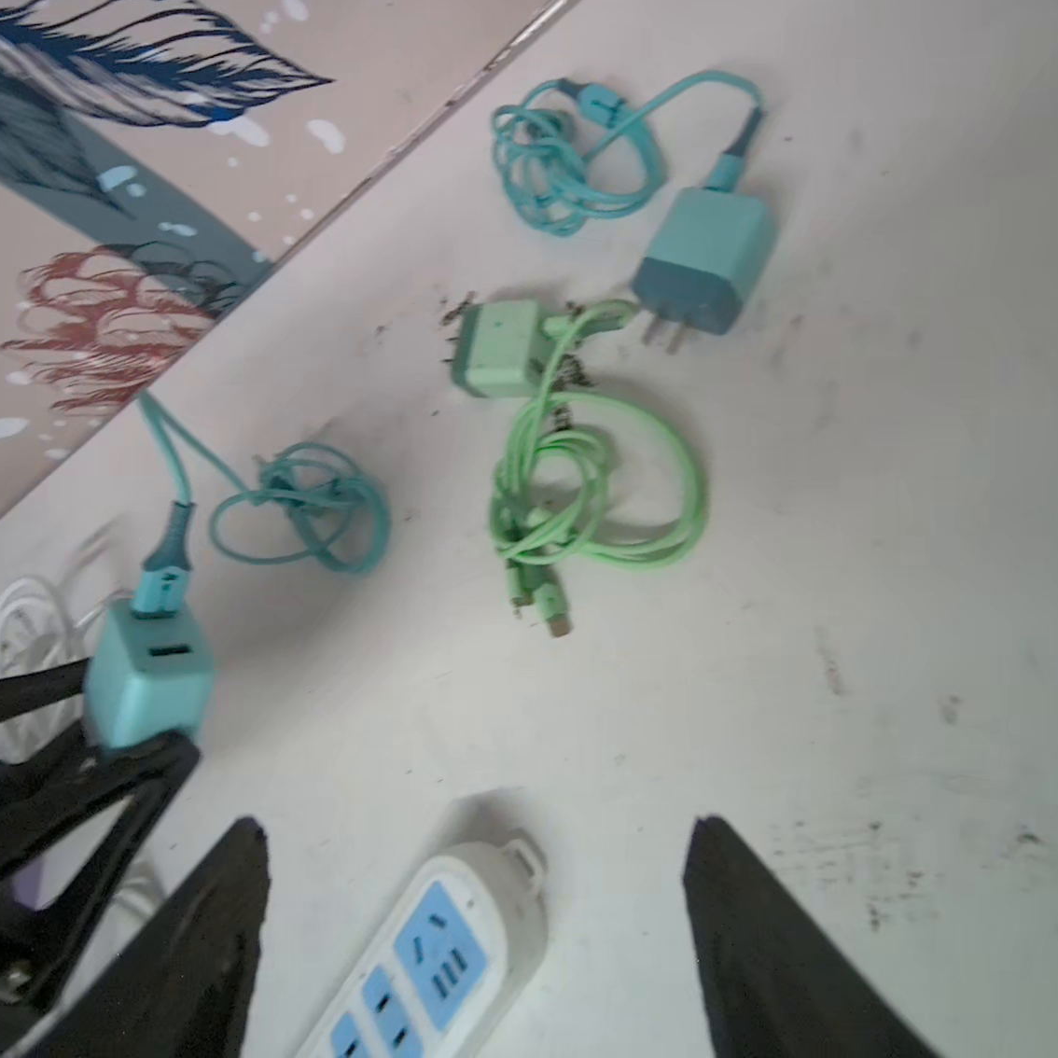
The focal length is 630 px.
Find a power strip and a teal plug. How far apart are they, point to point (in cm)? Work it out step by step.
Power strip: at (448, 962), depth ≈ 23.5 cm
Teal plug: at (709, 251), depth ≈ 24.9 cm
Difference in the image plane ≈ 27.5 cm
Depth difference = 24.9 - 23.5 = 1.4 cm
Distance = sqrt(difference in the image plane^2 + depth difference^2) = sqrt(27.5^2 + 1.4^2) = 27.5 cm
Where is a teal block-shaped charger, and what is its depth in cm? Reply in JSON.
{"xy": [149, 678], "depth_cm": 18.4}
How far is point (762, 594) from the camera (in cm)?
23.1
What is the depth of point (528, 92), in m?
0.342
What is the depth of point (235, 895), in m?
0.082
